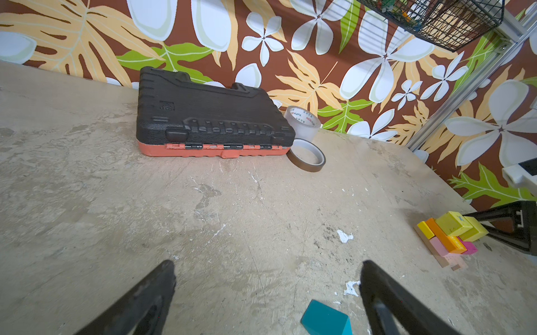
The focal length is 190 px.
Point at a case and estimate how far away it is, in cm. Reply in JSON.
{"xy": [196, 120], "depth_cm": 28.3}
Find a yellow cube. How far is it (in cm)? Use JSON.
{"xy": [478, 232], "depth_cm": 31.0}
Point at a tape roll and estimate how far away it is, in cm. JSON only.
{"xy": [314, 166], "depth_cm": 39.1}
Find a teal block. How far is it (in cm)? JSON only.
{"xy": [323, 320], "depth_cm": 19.5}
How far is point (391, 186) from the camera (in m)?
0.473
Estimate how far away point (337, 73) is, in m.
0.513
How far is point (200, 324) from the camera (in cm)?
17.1
